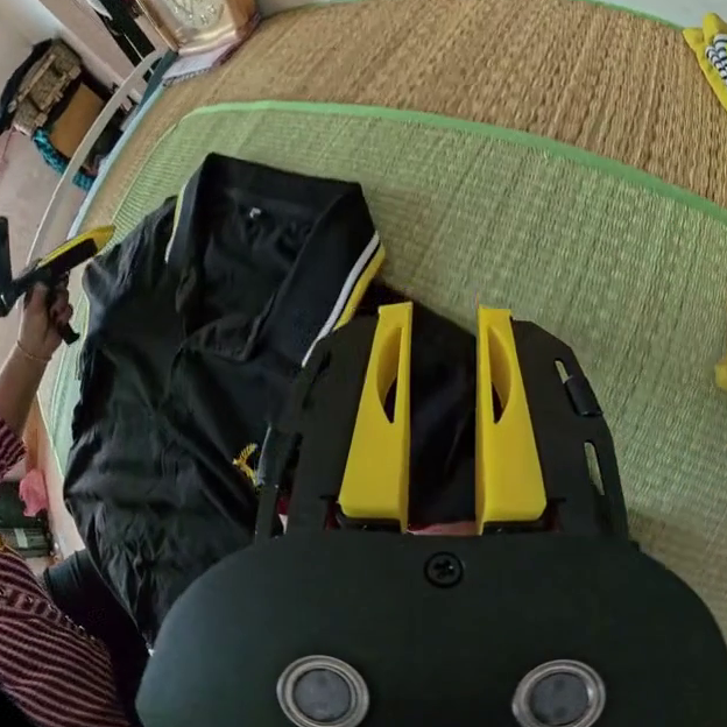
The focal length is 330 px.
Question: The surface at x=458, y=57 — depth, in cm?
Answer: 21 cm

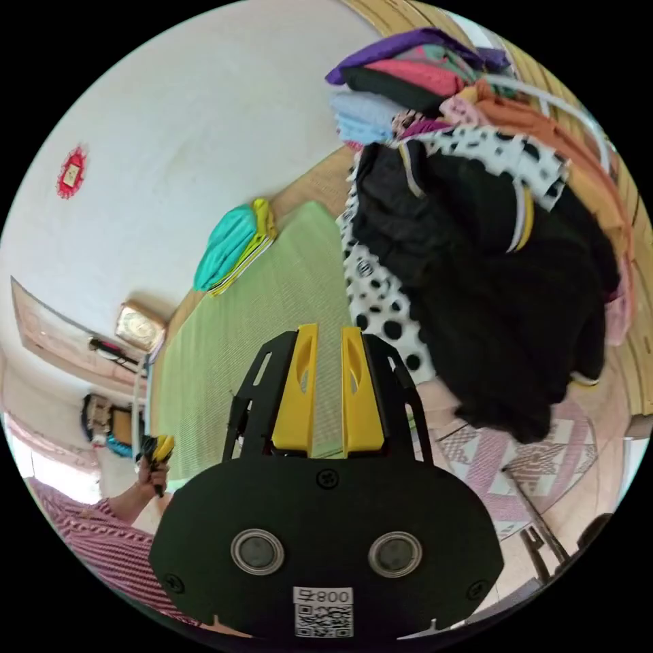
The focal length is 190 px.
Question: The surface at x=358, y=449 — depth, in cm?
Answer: 6 cm

